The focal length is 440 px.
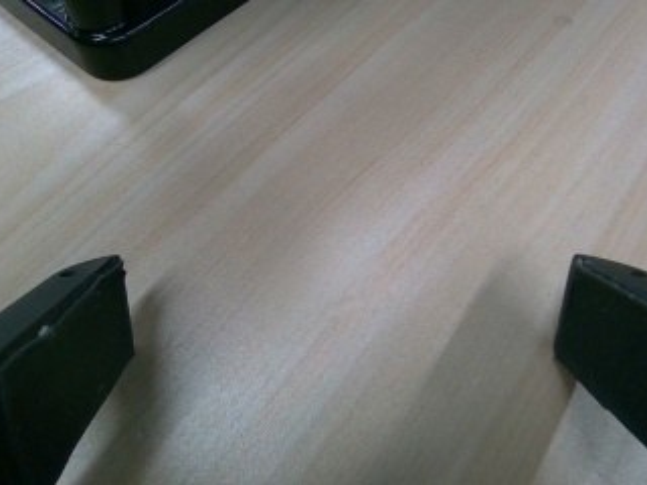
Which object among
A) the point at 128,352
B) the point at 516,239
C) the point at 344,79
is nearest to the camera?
the point at 128,352

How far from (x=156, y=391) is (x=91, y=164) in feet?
0.212

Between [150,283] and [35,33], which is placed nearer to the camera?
[150,283]

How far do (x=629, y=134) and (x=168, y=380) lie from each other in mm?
143

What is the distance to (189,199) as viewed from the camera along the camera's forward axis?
0.114 meters

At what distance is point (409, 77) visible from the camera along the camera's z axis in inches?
5.40

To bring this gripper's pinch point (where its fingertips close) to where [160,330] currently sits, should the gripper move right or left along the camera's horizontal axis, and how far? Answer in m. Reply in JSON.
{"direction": "left", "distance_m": 0.041}

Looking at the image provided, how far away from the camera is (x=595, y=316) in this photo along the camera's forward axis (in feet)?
0.262

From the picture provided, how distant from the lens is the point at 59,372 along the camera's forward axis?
0.208 ft

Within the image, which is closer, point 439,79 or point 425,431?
point 425,431

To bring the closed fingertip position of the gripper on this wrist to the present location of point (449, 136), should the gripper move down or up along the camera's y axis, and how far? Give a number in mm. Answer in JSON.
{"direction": "up", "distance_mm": 38}

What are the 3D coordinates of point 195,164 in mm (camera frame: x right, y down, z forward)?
(-35, -21, 119)

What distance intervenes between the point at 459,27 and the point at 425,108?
39mm

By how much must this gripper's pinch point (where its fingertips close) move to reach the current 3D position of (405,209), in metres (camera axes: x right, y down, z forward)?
(0.018, -0.016, 0.003)

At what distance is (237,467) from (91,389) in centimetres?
3.5

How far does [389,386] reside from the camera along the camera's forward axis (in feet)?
0.320

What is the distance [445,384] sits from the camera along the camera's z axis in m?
0.098

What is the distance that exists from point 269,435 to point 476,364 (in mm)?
48

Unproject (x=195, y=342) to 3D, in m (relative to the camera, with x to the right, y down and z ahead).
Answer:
(-0.029, 0.023, 0.099)

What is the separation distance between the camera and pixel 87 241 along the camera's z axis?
0.107 meters

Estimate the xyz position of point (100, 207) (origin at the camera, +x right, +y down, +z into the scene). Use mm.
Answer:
(-58, -9, 112)

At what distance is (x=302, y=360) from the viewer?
99mm

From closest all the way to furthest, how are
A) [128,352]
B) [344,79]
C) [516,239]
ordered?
[128,352] → [516,239] → [344,79]

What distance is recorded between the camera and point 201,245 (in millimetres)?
109

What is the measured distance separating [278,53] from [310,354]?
95 millimetres

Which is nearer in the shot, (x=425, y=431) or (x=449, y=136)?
(x=425, y=431)

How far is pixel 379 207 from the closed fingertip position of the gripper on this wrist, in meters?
0.020
